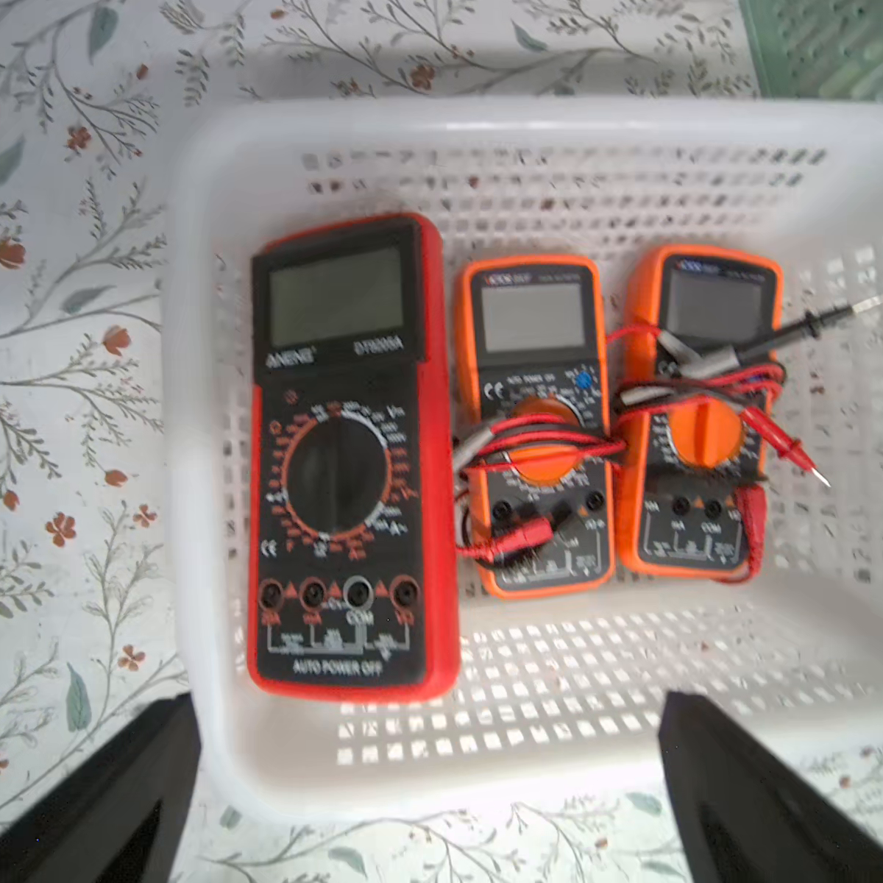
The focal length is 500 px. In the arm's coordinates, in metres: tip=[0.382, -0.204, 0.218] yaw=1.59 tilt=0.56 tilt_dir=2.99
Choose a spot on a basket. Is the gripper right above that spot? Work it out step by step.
Basket: at (558, 115)
Spot straight below the gripper: (397, 607)
Error right in the picture ≈ 0.068 m
Error up in the picture ≈ 0.185 m
Picture right, in the arm's axes = (cos(yaw), sin(yaw)) = (cos(1.59), sin(1.59)) = (-0.019, 1.000)
Picture up, in the arm's axes = (-sin(yaw), cos(yaw)) = (-1.000, -0.019)
Move = error right × picture right + error up × picture up = 0.068 × (-0.019, 1.000) + 0.185 × (-1.000, -0.019) = (-0.186, 0.064) m
New position = tip + move = (0.382, -0.204) + (-0.186, 0.064) = (0.196, -0.140) m
Length of the move = √((-0.186)² + 0.064²) = 0.197 m
Lined up (within 0.02 m)? 0.197 ≥ 0.02, so no
